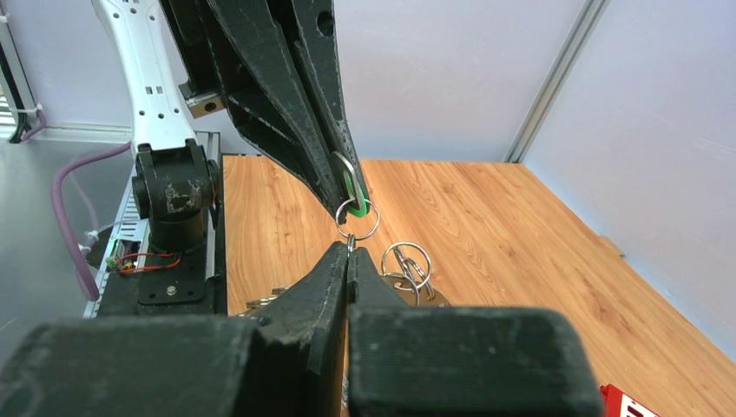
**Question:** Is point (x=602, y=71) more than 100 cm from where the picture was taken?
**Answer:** No

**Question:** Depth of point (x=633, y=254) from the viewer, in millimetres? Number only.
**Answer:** 699

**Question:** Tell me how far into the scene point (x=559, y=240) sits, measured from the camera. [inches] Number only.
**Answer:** 27.6

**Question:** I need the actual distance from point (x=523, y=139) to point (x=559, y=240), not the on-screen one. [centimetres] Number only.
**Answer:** 32.8

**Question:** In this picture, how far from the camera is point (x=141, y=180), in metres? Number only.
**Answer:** 0.388

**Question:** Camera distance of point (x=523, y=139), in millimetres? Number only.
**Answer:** 932

